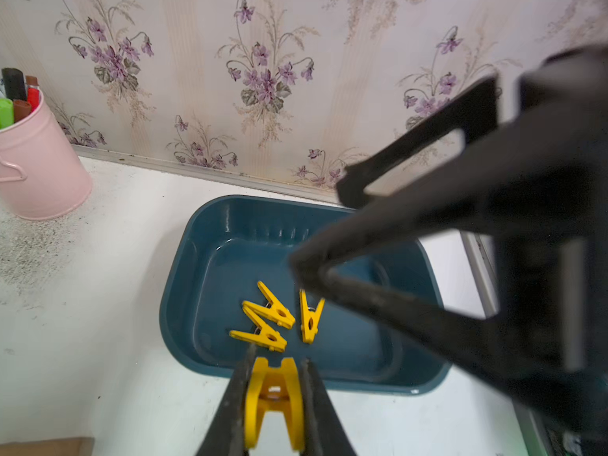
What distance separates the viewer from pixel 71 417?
7.92 inches

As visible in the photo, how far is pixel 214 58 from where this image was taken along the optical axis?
0.326 m

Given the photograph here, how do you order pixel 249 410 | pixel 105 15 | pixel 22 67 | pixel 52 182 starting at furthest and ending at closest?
pixel 22 67 > pixel 105 15 > pixel 52 182 > pixel 249 410

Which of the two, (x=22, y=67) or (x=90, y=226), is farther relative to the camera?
(x=22, y=67)

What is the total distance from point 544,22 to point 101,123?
0.589 metres

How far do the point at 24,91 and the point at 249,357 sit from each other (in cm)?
33.0

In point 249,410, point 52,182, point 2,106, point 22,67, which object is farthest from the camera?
point 22,67

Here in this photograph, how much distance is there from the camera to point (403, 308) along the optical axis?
0.086 metres

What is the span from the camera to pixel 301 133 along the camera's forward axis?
1.320 feet

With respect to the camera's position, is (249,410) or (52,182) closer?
(249,410)

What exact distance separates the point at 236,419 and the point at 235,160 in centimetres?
42.3

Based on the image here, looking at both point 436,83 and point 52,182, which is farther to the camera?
point 436,83

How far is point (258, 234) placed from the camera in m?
0.317

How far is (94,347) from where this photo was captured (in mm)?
232

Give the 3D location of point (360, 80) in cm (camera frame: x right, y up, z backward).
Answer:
(7.0, 17.6, -34.3)

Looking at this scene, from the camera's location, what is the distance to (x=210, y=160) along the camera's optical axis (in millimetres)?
447

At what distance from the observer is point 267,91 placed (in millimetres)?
356

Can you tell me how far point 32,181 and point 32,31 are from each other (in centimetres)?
21.0

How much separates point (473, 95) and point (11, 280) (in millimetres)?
412

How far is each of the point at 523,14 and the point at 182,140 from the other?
448 millimetres

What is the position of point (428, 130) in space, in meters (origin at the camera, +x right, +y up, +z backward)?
(0.054, 0.041, -0.124)

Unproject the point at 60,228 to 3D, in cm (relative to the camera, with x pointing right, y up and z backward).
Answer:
(-29.5, 0.0, -28.9)

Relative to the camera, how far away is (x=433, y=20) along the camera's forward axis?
11.67 inches
